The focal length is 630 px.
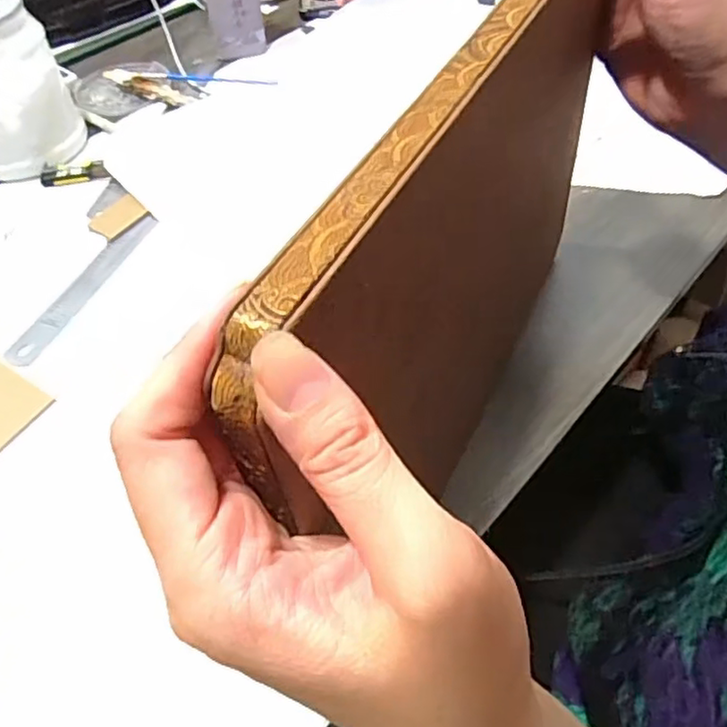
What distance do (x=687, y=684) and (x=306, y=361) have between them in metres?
0.238

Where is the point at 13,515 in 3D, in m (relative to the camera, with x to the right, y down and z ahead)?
(-0.211, 0.090, 0.384)

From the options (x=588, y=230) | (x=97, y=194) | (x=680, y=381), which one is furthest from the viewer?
(x=97, y=194)

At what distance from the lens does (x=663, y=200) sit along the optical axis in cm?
52.0

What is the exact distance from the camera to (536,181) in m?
0.416

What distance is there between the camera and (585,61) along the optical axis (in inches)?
14.43

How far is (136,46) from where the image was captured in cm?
78.6

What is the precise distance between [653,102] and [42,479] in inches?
16.47

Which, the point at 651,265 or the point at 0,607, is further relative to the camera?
the point at 651,265

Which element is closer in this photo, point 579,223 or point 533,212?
point 533,212

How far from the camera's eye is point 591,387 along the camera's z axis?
1.346ft

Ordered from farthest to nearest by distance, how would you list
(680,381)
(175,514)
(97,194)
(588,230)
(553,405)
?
(97,194), (588,230), (680,381), (553,405), (175,514)

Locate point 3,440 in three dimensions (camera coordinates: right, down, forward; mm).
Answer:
(-239, 50, 415)

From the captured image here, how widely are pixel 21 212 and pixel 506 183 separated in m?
0.440

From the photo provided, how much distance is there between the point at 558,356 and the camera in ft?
1.393

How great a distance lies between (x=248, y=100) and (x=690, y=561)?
23.75 inches

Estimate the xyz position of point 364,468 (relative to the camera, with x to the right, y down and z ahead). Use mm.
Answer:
(0, 22, 138)

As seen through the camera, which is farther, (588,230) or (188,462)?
(588,230)

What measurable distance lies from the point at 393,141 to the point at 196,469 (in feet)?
0.363

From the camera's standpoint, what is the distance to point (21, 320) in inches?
19.02

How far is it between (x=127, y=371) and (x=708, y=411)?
0.397 metres

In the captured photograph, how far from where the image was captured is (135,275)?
499 millimetres

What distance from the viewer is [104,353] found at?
0.453 meters
